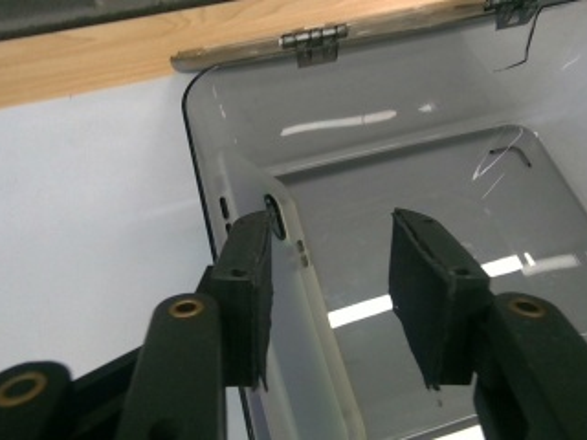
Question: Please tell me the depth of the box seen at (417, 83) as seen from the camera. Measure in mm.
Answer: 224 mm

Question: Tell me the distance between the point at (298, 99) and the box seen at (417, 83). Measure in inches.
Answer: 2.8 in

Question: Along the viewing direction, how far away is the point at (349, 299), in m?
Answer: 0.227 m

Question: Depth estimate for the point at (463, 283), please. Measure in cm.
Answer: 7.2 cm

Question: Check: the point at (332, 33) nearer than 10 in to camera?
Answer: yes

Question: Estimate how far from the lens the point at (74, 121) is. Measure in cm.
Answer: 27.5 cm

